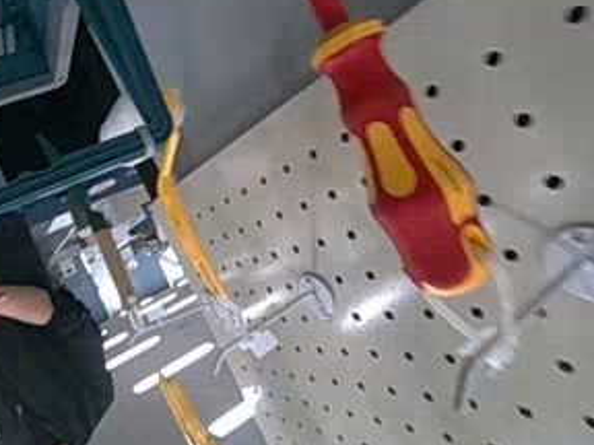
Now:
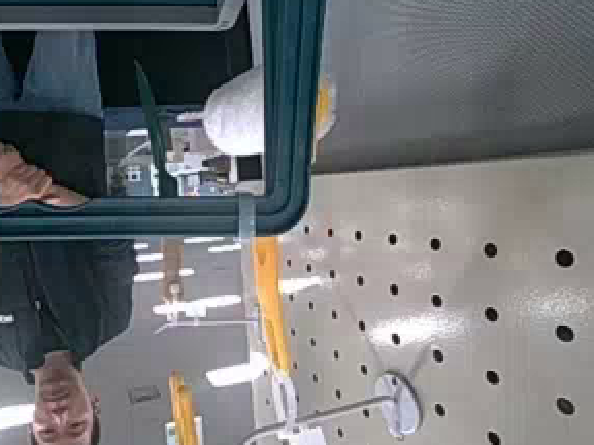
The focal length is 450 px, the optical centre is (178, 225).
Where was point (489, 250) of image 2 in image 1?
[313, 154]
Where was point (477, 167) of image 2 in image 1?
[285, 107]
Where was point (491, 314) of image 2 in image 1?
[332, 194]
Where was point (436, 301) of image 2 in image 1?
[303, 206]
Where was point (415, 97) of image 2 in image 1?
[242, 85]
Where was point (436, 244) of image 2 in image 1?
[286, 168]
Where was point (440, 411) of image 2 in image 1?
[339, 280]
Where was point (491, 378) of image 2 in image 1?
[351, 235]
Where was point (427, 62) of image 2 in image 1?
[239, 59]
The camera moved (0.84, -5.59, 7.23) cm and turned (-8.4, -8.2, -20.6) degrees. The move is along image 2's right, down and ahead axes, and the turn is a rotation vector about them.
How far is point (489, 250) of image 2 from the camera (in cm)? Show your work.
In image 1: (313, 154)
Lens distortion: small
Without the rotation = (313, 154) rotated by (8.4, 8.2, 20.6) degrees = (421, 149)
Shift in y = 149 - 250 = -101 px
Pixels from centre = 149 - 225 = -76 px
Depth = (focal length * move down - pixels from centre * move ahead) / shift = (450 * (-5.59) - (-76) * 7.23) / (-101) = (-2515.5 - (-549.48)) / (-101) = -1966.02 / (-101) = 19.5 cm
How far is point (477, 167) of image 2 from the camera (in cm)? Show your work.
In image 1: (285, 107)
Lens distortion: small
Without the rotation = (285, 107) rotated by (8.4, 8.2, 20.6) degrees = (413, 89)
Shift in y = 89 - 167 = -78 px
Pixels from centre = 89 - 225 = -136 px
Depth = (focal length * move down - pixels from centre * move ahead) / shift = (450 * (-5.59) - (-136) * 7.23) / (-78) = (-2515.5 - (-983.28)) / (-78) = -1532.22 / (-78) = 19.6 cm
